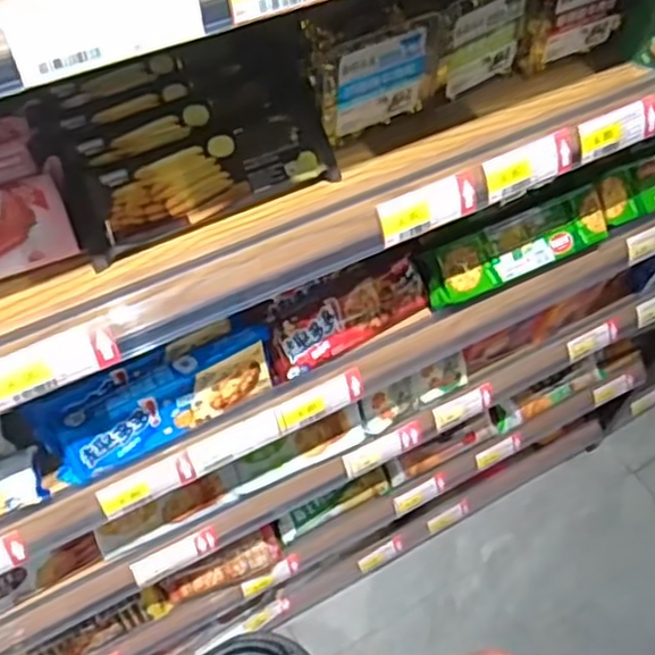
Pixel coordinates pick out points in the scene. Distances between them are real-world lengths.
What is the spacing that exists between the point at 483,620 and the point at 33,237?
131.2cm

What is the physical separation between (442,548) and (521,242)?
83.0 centimetres

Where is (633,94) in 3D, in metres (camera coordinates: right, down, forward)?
(0.282, -0.214, 0.738)

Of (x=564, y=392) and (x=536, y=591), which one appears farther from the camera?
(x=536, y=591)

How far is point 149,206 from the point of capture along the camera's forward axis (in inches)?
22.90

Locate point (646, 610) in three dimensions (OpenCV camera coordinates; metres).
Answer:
(0.641, 0.568, 1.632)

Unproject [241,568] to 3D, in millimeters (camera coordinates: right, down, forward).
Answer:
(-123, 342, 1144)

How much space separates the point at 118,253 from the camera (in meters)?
0.580

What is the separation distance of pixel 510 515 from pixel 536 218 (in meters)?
0.873

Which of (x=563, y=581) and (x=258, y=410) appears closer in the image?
(x=258, y=410)

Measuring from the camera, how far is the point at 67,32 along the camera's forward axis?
380 millimetres

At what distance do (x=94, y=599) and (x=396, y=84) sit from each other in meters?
0.676

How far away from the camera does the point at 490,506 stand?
5.154 ft

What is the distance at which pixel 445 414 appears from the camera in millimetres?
1070

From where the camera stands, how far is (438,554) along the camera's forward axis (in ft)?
5.027

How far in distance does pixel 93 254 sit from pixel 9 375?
103 mm

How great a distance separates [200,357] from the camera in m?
0.762

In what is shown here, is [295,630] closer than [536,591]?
Yes

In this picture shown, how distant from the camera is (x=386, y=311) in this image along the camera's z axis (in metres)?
0.852

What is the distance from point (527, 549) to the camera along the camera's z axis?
1.614 metres

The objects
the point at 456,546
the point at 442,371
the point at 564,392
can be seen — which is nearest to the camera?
the point at 442,371

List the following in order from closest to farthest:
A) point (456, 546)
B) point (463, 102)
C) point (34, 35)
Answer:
point (34, 35) → point (463, 102) → point (456, 546)

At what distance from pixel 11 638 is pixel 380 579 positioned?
2.436 ft
